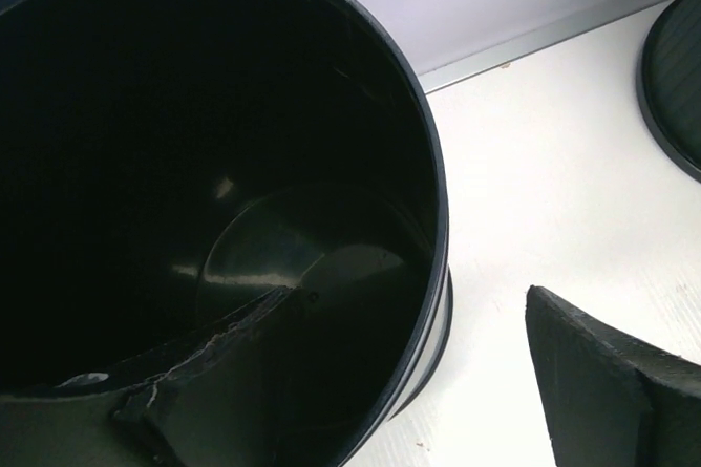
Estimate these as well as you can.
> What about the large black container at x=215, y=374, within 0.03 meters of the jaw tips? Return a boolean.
false
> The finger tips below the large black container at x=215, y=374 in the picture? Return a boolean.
false
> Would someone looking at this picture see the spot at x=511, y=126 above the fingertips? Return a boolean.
true
